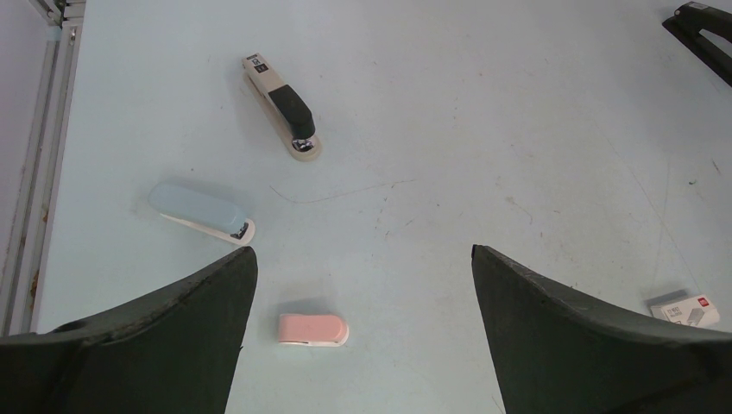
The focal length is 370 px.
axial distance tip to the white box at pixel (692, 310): 74 mm.
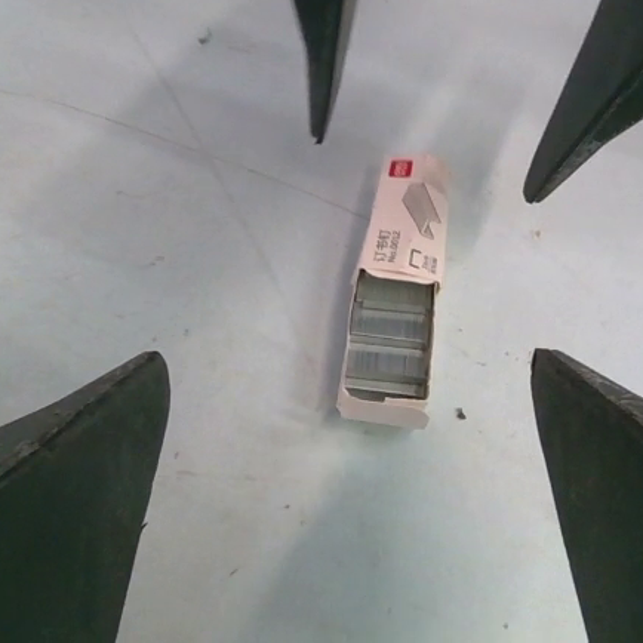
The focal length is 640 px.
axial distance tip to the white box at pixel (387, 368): 32 mm.
